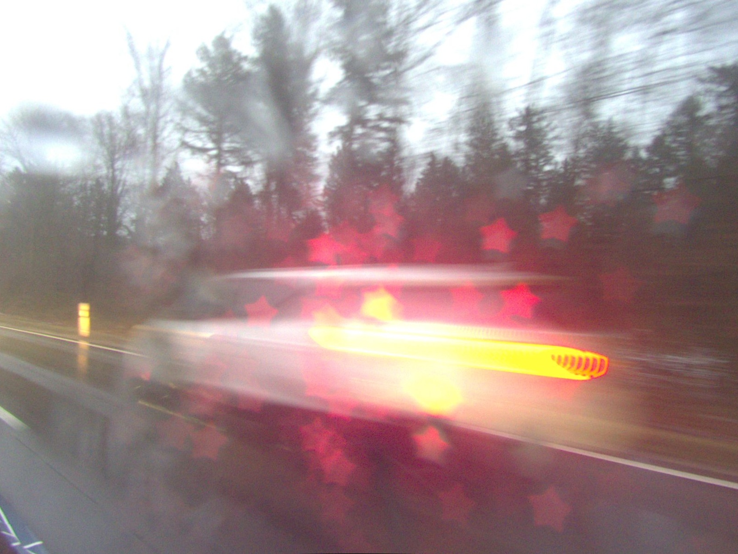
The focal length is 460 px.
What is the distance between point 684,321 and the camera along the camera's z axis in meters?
2.25

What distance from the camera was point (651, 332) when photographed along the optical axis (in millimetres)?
2308

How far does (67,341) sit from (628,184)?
2039 cm

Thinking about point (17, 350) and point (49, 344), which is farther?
point (49, 344)

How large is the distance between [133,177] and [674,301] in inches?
2002

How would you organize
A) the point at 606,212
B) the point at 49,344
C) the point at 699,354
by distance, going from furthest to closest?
the point at 49,344
the point at 606,212
the point at 699,354

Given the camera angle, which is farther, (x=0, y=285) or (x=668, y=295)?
(x=0, y=285)

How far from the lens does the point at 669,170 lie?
31.2 ft

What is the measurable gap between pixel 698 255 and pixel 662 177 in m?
1.84

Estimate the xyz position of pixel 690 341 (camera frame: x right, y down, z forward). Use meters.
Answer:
(1.51, 0.29, 2.20)

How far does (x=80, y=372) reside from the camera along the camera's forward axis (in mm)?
14686

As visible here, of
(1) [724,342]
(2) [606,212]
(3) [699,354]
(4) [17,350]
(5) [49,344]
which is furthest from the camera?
(5) [49,344]

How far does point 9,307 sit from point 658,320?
46499mm

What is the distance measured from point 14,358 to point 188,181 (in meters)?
26.0

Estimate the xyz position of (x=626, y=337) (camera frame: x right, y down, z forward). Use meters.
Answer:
(1.29, 0.30, 2.33)

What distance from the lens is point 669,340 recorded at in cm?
223

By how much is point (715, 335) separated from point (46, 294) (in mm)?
45165

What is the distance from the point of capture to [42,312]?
32267 mm

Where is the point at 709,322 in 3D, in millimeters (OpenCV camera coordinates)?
(1625, 212, 2233)

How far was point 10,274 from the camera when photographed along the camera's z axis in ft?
132

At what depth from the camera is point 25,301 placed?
35311 mm

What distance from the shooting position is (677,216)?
10976mm

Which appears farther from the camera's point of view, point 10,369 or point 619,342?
point 10,369
